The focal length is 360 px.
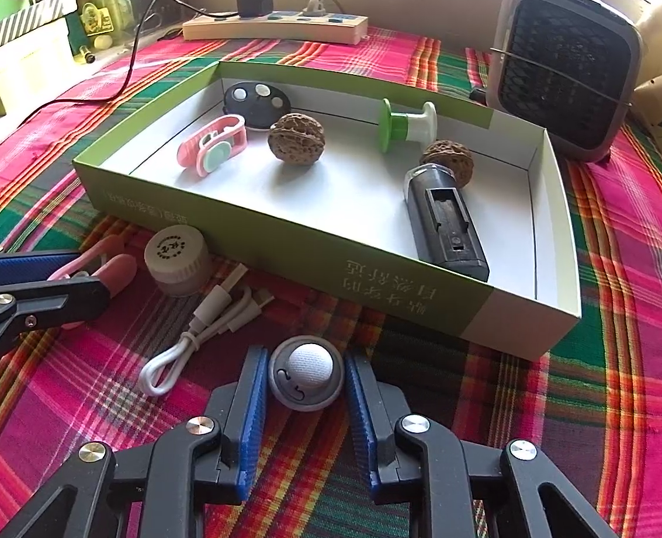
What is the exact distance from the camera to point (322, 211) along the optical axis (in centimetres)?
17.8

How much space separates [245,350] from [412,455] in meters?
0.079

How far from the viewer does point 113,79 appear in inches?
12.43

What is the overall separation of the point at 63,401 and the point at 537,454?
0.530 ft

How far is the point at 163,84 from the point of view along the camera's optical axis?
29.1 cm

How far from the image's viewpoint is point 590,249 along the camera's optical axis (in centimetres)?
17.5

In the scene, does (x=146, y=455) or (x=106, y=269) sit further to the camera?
(x=106, y=269)

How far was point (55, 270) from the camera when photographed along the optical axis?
0.131 meters

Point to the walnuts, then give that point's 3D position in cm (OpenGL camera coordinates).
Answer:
[297, 138], at (-1.7, 6.9, -18.2)

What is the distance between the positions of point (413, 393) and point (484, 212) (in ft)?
0.362

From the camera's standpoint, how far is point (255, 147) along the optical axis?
212mm

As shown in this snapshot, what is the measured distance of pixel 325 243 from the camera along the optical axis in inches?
4.83

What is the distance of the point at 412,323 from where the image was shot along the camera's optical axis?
0.141m

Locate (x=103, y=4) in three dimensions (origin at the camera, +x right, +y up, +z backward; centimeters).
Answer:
(-37.0, 44.9, -38.9)

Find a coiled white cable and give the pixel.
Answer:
(200, 330)

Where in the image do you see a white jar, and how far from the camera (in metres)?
(178, 260), 0.133 metres

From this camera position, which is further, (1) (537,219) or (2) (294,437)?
(1) (537,219)

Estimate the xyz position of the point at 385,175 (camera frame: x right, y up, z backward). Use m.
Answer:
(0.032, 0.053, -0.198)

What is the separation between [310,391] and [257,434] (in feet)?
0.068

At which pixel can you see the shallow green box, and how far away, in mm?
(294, 231), 123 mm

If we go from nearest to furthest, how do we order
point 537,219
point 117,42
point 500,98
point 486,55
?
point 537,219
point 500,98
point 486,55
point 117,42

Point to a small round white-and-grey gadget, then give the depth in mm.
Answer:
(305, 372), 98 mm
